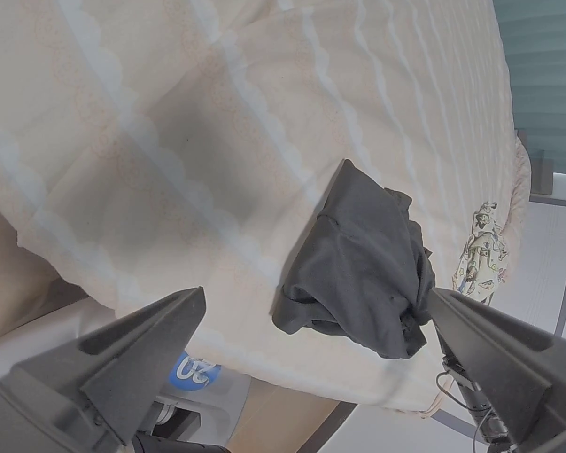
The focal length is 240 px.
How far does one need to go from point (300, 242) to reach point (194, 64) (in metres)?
0.16

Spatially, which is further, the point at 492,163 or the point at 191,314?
the point at 492,163

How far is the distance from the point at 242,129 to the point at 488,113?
0.78 meters

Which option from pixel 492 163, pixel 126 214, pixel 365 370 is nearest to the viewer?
pixel 126 214

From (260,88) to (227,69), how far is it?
29 millimetres

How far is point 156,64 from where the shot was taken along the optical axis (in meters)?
0.12

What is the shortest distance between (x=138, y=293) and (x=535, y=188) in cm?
201.2

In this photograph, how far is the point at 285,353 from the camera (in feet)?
0.81

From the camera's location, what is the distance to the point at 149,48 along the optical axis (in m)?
0.11

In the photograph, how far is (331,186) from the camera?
0.22 m

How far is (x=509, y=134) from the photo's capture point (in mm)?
772

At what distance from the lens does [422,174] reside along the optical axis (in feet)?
1.07

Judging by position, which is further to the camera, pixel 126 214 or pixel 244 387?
pixel 244 387

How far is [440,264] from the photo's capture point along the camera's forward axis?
17.79 inches

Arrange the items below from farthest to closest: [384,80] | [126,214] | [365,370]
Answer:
[365,370] → [384,80] → [126,214]

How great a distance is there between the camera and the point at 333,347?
291 mm

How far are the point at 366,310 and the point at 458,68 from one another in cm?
49.5

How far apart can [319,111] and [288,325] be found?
18.5cm

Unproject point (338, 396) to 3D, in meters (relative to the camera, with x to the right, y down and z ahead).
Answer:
(0.083, 0.285, 0.367)

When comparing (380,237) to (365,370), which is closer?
(380,237)

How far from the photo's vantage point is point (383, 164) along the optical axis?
0.26 meters

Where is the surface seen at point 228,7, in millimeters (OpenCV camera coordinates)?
(-44, -146, 124)

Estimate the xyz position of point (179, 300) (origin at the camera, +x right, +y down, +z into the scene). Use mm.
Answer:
(-39, 28, 90)
